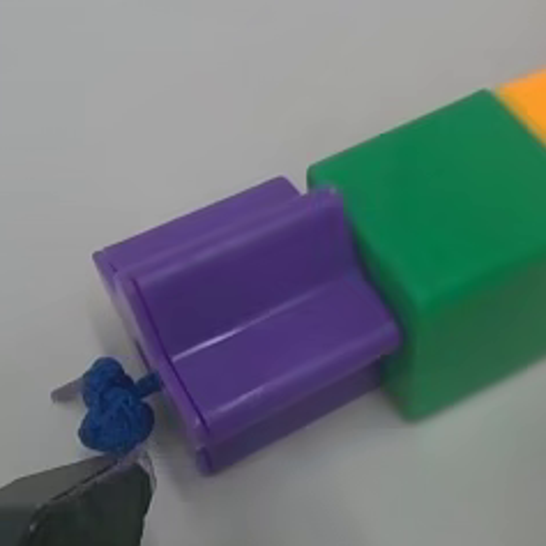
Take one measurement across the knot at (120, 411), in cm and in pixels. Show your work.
Physical size ≈ 1.4 cm
Edges: (88, 371), (144, 442)
Apparent size = sqrt((144 - 88)^2 + (442 - 371)^2) = 90 px
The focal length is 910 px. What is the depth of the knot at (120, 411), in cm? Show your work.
Distance from the camera = focal length * physical size / apparent size = 910 * 1.4 / 90 = 14.2 cm
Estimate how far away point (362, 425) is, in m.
0.142
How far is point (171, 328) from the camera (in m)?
0.125
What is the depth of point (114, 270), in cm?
12.4
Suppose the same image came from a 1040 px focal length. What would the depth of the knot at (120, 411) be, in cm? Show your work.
Distance from the camera = focal length * physical size / apparent size = 1040 * 1.4 / 90 = 16.2 cm
